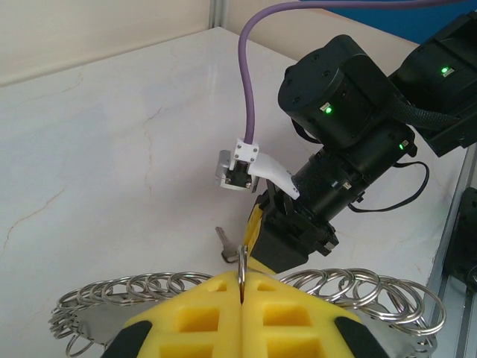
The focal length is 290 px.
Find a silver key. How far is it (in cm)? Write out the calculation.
Position in the image: (229, 253)
Endpoints: (224, 232), (231, 263)
Apparent size = √((231 - 224)² + (263 - 232)²) = 32 px
Physical size ≈ 4.0 cm
Depth = focal length × physical size / apparent size = 290 × 4.0 / 32 = 36.2 cm
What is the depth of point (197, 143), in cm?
47.6
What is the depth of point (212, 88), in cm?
60.4
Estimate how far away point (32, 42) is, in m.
0.540
